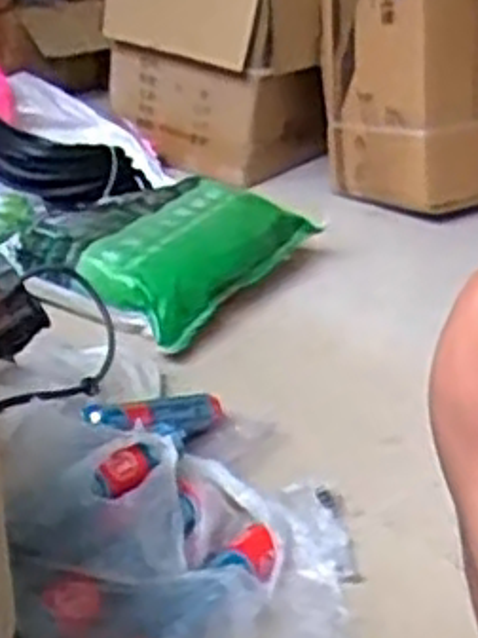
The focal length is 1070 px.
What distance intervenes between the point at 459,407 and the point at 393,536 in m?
0.667

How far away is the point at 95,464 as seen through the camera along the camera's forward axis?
949 mm

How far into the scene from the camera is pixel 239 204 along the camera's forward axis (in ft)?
5.411

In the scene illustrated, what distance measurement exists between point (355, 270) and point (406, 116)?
328 mm

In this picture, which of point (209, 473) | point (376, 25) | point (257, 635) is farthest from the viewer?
point (376, 25)

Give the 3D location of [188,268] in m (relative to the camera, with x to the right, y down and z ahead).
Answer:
(-0.069, -0.068, 1.472)

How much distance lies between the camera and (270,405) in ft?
4.304

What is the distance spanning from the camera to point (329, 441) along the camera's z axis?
125.2 cm

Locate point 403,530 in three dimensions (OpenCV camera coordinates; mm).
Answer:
(180, 232, 1163)

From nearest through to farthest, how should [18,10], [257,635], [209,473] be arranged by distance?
[257,635]
[209,473]
[18,10]

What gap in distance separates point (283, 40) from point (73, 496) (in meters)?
1.266

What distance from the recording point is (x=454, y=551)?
113.2 cm

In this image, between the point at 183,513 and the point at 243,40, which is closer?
the point at 183,513

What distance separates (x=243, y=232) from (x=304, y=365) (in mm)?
245

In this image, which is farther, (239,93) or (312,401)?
(239,93)

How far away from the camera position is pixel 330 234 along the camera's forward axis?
1.802 metres

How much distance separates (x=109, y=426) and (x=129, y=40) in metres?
1.224

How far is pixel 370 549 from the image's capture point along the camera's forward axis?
111.7cm

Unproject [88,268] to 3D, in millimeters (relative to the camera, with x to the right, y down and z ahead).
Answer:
(-198, -65, 1410)

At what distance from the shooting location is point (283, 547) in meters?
1.044

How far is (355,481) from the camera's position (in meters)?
1.195

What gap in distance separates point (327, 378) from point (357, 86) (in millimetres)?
715

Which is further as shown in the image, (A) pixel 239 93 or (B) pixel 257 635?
(A) pixel 239 93
